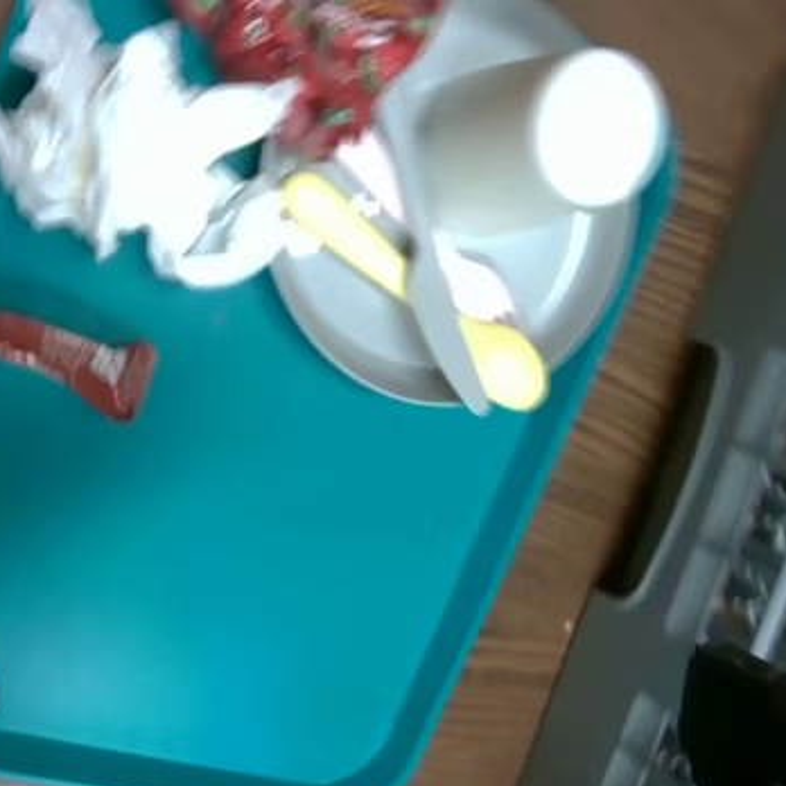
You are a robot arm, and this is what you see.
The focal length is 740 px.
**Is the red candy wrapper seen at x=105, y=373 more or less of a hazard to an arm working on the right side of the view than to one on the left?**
less

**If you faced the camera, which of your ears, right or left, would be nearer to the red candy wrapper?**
right

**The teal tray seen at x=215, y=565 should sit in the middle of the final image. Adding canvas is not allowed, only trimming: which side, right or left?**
right

